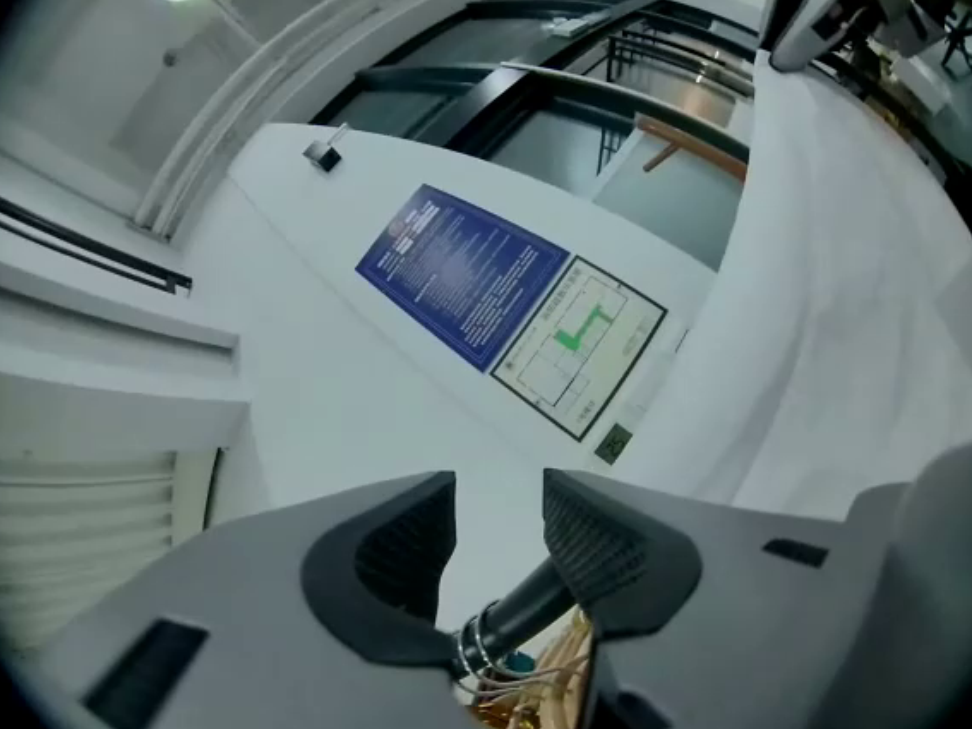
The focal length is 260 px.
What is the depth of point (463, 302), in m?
0.53
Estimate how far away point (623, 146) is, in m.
0.94
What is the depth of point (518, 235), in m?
0.53
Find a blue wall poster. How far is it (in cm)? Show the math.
Position in the image: (462, 268)
Edge pixels: (419, 321), (497, 216)
Size in the image = sqrt((497 - 419)^2 + (321 - 216)^2) = 131 px
Actual size ≈ 29.3 cm
Depth = focal length * actual size / size in the image = 260 * 29.3 / 131 = 58.2 cm
